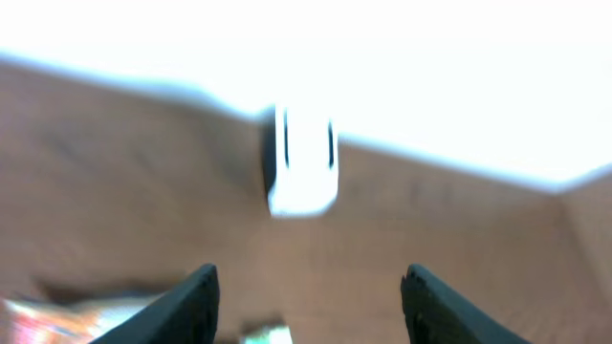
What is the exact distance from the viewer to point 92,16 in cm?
31.6

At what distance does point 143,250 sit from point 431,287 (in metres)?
0.332

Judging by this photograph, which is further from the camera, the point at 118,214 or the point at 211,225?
the point at 211,225

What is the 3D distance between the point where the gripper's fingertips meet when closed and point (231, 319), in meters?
0.289

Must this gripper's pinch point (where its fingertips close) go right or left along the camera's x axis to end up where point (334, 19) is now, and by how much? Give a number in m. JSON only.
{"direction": "right", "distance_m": 0.029}

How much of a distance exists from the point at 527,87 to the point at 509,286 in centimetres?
36.3

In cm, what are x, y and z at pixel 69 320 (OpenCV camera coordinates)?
(-21.6, 13.4, 27.7)

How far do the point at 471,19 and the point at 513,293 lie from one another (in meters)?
0.499

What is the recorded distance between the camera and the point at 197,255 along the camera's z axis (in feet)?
1.155

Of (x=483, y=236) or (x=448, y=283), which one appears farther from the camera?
(x=483, y=236)

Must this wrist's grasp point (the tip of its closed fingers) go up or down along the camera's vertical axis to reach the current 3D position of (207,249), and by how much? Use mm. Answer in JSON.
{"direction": "down", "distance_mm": 56}

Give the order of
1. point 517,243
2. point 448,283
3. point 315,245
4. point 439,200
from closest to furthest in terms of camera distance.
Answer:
point 315,245 < point 448,283 < point 439,200 < point 517,243

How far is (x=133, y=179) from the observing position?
1.165ft

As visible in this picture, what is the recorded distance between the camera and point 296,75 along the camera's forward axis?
40.5 centimetres

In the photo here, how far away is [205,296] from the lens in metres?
0.087

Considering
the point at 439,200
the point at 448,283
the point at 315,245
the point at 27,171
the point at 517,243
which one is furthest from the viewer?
the point at 517,243

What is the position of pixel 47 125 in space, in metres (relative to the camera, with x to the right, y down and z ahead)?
(-0.287, -0.052, 0.337)

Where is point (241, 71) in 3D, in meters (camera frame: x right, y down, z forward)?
(-0.085, -0.130, 0.395)

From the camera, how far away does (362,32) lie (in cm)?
35.3

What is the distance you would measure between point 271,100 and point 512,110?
39.1cm

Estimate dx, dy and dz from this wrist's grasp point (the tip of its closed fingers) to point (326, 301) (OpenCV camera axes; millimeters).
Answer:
(24, 132, 304)

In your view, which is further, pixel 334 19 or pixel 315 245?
pixel 315 245

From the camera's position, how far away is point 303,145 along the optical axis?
39.3 cm

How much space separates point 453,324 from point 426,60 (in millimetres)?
396

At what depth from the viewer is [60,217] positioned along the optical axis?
30.9 centimetres

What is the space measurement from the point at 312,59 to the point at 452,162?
0.422 m

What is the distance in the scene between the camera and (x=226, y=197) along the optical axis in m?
0.396
